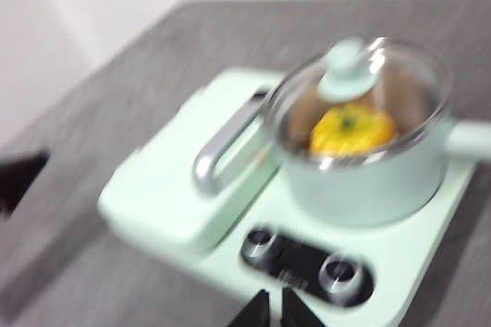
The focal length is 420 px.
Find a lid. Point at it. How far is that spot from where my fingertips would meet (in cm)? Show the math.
Where the fingertips would meet: at (277, 302), depth ~ 12.3 cm
Lid: at (325, 107), depth ~ 40.2 cm
Ahead = object depth - fingertip depth = 40.2 - 12.3 = 27.9 cm
Right of the fingertips ~ 4.8 cm
Down from the fingertips ~ -12.2 cm
Distance = sqrt(ahead**2 + right**2 + down**2) = sqrt(27.9**2 + 4.8**2 + (-12.2)**2) = 30.8 cm
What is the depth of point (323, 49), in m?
0.714
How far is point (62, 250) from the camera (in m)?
0.563
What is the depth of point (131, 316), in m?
0.459
